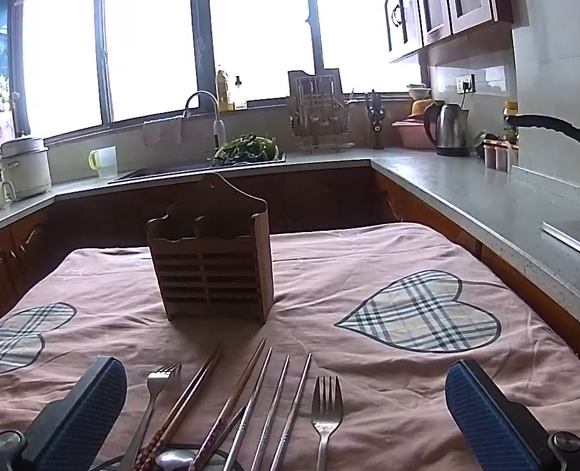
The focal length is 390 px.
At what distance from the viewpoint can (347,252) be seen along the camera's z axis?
68.6 cm

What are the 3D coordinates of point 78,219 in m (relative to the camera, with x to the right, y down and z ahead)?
(-0.968, -0.078, 1.579)

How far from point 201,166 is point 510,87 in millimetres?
1451

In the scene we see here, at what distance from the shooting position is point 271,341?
1.432 ft

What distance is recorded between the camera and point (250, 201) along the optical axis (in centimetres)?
50.4

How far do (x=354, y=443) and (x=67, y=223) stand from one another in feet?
5.64

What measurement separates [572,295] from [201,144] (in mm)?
1921

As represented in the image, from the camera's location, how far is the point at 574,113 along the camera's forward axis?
2.177 ft

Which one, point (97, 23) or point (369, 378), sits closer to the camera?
point (369, 378)

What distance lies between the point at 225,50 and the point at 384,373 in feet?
7.15

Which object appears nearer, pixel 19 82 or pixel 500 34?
pixel 500 34

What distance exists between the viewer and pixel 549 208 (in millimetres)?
670

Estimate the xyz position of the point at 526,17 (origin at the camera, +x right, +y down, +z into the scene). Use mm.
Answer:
(623, -579, 750)

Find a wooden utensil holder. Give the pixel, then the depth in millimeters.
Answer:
[211,264], 469 millimeters

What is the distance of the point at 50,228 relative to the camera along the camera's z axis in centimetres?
149.9

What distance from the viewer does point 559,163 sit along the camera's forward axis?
2.455ft

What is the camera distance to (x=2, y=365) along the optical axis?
1.234 ft

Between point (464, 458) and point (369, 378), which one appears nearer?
point (464, 458)
